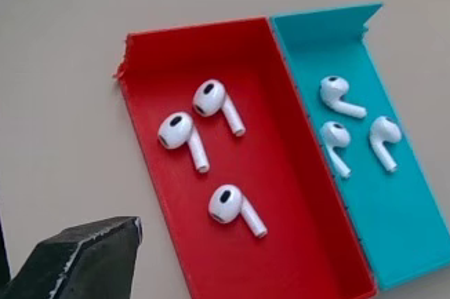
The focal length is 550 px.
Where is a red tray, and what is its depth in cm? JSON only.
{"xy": [294, 274], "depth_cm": 26.3}
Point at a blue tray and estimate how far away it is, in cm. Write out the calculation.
Position in the image: (412, 233)
Endpoints: (324, 10), (420, 276)
Size in the image = √((420 − 324)² + (276 − 10)²) = 283 px
Physical size ≈ 15.1 cm
Depth = focal length × physical size ÷ size in the image = 550 × 15.1 ÷ 283 = 29.3 cm
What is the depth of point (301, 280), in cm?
26.2
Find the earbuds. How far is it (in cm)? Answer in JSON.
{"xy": [177, 131], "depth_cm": 25.8}
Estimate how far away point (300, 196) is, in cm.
27.8
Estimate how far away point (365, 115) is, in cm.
30.6
